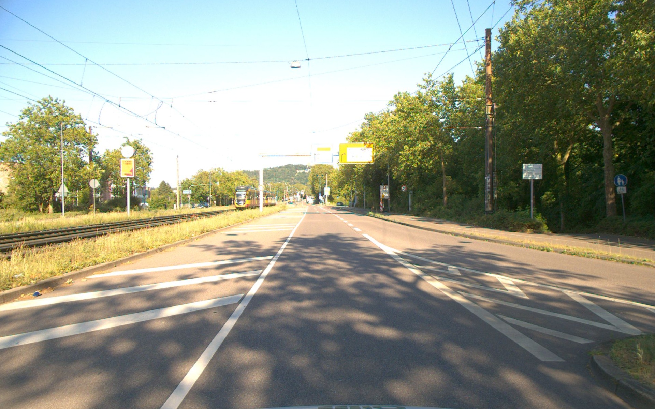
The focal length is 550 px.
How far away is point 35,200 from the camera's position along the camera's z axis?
65.9 metres

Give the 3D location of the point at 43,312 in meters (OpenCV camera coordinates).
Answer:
(-3.96, 1.45, 7.53)

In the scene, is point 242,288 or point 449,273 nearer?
point 242,288

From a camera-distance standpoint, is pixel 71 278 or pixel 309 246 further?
pixel 309 246

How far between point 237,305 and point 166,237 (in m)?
10.7

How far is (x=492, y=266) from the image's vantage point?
45.4 ft

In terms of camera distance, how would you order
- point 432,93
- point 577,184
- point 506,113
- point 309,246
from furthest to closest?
point 432,93
point 506,113
point 577,184
point 309,246

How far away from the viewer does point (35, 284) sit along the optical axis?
903cm

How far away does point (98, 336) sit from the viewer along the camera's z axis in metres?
6.21

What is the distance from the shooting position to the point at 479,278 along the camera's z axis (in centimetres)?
1154

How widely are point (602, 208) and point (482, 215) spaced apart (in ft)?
23.2

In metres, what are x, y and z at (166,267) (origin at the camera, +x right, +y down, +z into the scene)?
(-3.80, 1.45, 12.59)

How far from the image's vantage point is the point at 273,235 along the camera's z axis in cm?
2475

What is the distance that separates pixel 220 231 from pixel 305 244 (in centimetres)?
804

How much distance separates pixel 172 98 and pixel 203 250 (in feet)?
60.2

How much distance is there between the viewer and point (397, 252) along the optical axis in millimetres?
16891

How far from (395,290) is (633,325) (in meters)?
3.72

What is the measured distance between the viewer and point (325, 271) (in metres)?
12.1

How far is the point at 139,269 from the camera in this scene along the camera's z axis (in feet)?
39.7

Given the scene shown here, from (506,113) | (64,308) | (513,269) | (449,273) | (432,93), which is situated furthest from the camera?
(432,93)

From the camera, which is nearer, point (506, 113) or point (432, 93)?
point (506, 113)

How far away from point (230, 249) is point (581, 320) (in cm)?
1176

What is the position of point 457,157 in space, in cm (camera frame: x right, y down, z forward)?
(1406, -472, 6201)
